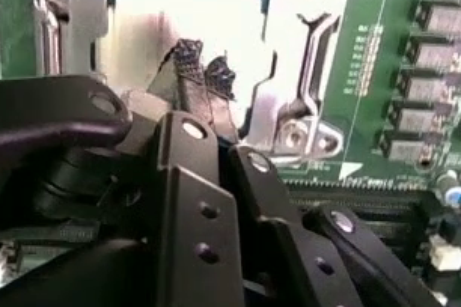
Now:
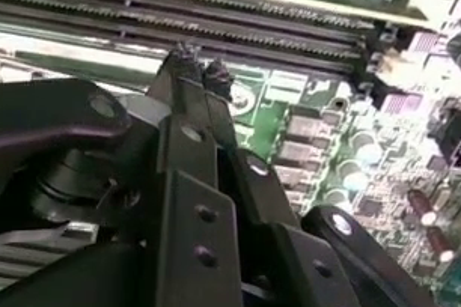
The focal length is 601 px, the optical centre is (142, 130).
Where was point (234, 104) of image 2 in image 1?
out of view
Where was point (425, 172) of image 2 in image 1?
out of view
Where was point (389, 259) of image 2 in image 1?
on the gripper
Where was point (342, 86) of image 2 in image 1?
out of view
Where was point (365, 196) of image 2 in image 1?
out of view
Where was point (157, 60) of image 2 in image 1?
out of view
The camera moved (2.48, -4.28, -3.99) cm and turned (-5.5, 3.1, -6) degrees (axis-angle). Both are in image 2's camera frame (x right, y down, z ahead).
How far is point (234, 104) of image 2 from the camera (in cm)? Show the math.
Match in image 1: out of view, so can't triangulate
Estimated depth ≈ 19.5 cm
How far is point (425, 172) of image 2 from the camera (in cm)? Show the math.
Match in image 1: out of view, so can't triangulate
Estimated depth ≈ 20.7 cm
